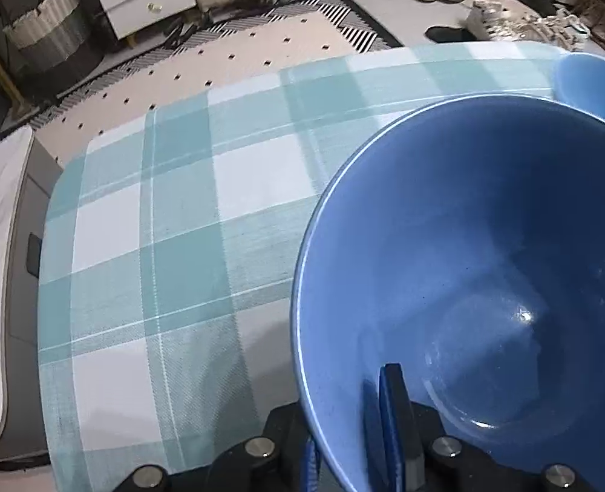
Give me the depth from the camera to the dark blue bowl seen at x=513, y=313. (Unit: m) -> ~0.150 m
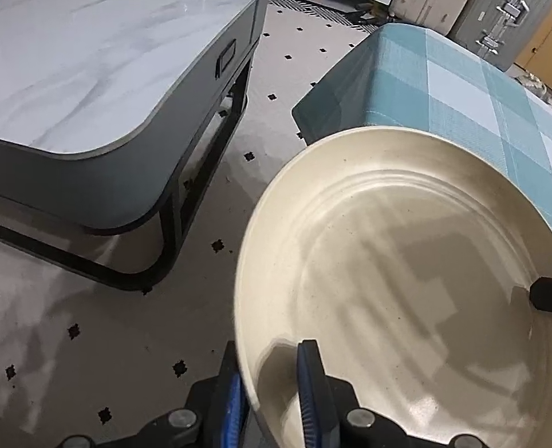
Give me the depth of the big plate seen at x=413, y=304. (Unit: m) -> ~0.145 m
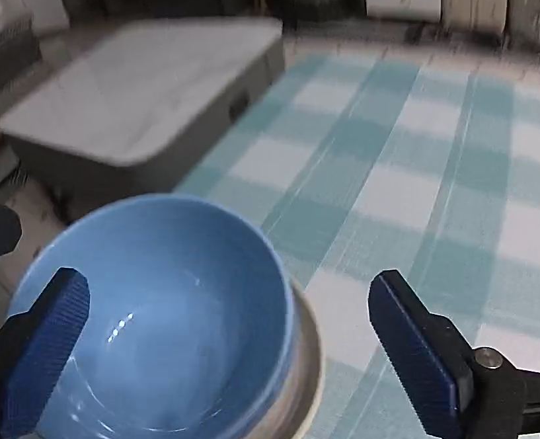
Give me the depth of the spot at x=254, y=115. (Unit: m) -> ~0.511 m
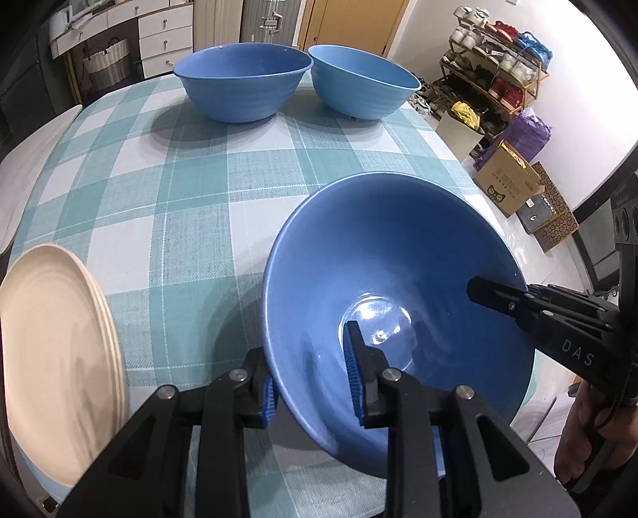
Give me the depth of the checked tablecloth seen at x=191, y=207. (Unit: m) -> ~0.195 m
